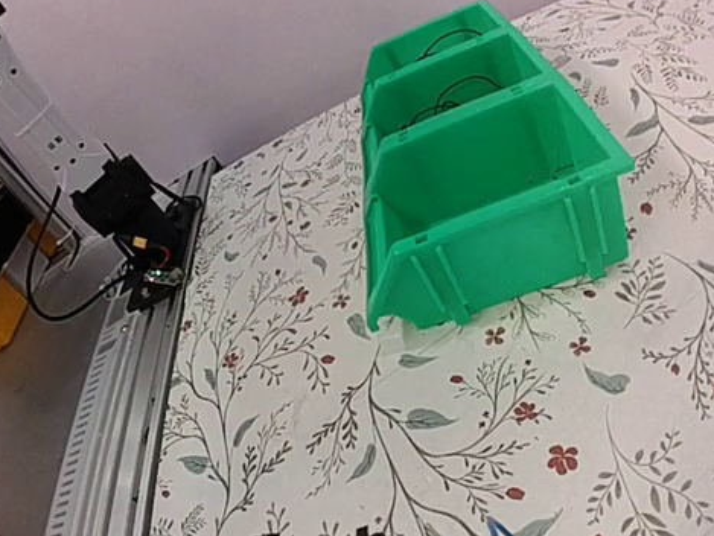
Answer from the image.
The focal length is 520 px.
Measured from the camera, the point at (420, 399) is 30.2 cm away.
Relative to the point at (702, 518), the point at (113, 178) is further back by 31.8 cm.
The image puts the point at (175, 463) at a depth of 35.2 cm.
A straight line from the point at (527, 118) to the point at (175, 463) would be 35.8 cm long.
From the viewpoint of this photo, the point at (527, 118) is 34.3 cm away.
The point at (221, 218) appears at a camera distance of 60.6 cm.
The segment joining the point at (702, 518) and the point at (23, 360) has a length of 76.5 cm.
